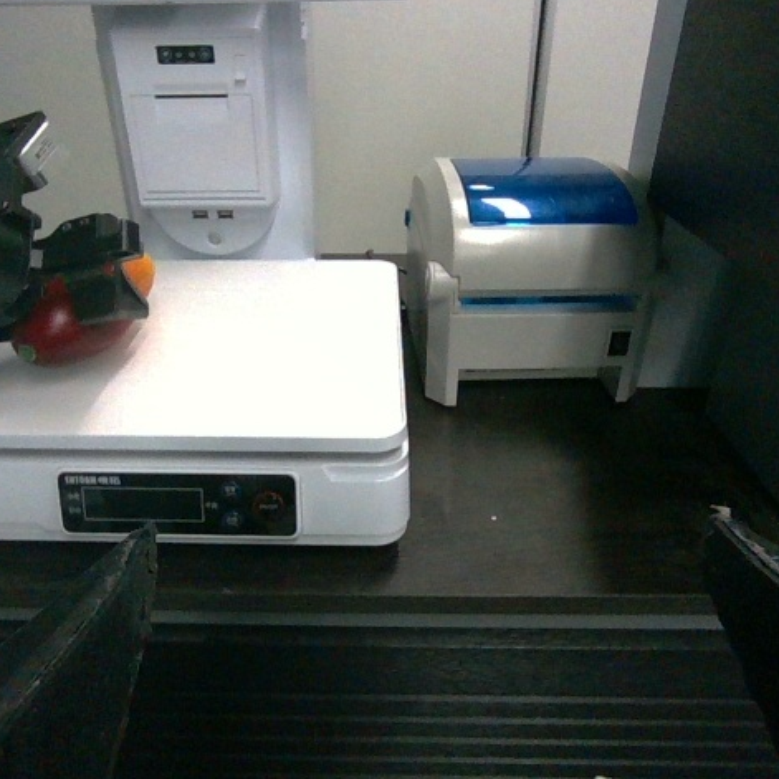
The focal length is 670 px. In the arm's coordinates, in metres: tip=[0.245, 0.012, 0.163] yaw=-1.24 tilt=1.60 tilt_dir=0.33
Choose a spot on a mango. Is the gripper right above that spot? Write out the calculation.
Mango: at (66, 324)
Going straight down, the gripper lands: below the picture
Offset right in the picture ≈ -0.177 m
Offset up in the picture ≈ 0.270 m
Picture right, in the arm's axes = (cos(yaw), sin(yaw)) = (cos(-1.24), sin(-1.24)) = (0.325, -0.946)
Picture up, in the arm's axes = (-sin(yaw), cos(yaw)) = (0.946, 0.325)
Move = offset right × picture right + offset up × picture up = -0.177 × (0.325, -0.946) + 0.270 × (0.946, 0.325) = (0.198, 0.255) m
Goal = tip + move = (0.245, 0.012) + (0.198, 0.255) = (0.443, 0.267) m
Length of the move = √(0.198² + 0.255²) = 0.323 m
Lined up (within 0.02 m)? 0.323 ≥ 0.02, so no
